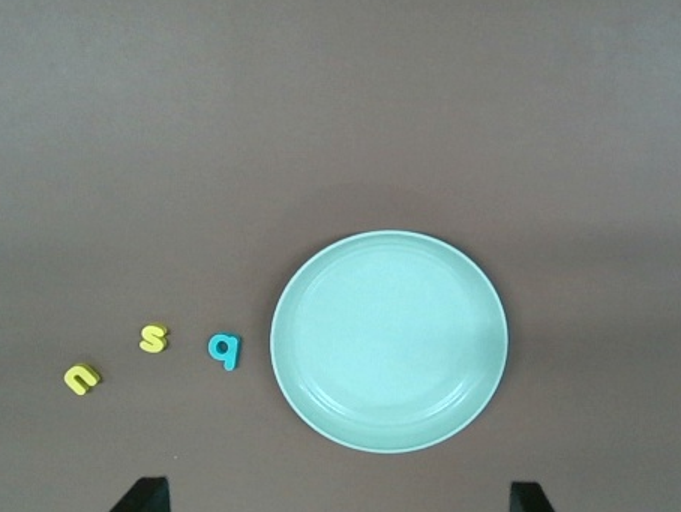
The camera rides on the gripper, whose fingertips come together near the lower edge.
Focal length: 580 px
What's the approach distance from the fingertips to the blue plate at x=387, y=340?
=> 34.2 centimetres
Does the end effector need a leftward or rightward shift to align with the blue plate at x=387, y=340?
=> right
